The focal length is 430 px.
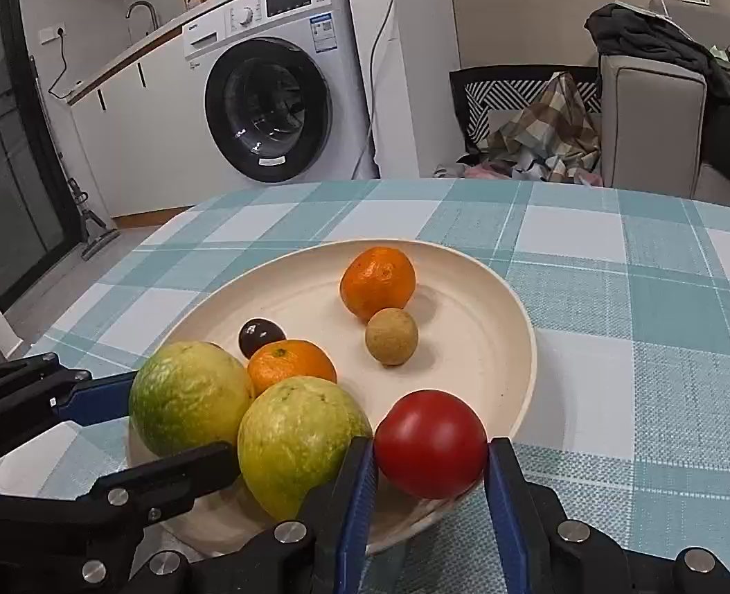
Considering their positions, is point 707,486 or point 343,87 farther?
point 343,87

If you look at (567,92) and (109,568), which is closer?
(109,568)

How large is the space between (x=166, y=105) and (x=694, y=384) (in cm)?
188.6

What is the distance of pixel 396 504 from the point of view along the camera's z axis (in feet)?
0.464

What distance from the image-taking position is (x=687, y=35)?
0.541 meters

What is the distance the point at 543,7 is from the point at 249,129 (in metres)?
1.088

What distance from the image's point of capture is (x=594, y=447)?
5.68 inches

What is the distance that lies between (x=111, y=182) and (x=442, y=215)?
232.4 centimetres

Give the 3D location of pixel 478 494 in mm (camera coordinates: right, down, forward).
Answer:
(41, 74, 143)

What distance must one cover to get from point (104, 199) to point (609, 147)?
250.5cm

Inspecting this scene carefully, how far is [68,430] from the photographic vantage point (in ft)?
0.749

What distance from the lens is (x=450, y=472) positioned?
102 mm

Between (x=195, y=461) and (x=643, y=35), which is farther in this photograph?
(x=643, y=35)

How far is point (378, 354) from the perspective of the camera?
0.645 feet

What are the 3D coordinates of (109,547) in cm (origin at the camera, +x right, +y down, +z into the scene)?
(-7.3, 6.3, 8.5)

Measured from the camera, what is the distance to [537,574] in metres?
0.060

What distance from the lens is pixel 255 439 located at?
0.124m

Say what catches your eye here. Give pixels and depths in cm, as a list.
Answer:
- cream plate (479, 299): 21.0 cm
- yellow-green speckled fruit (299, 455): 11.8 cm
- washing machine (278, 98): 144.8 cm
- green speckled fruit (186, 398): 14.1 cm
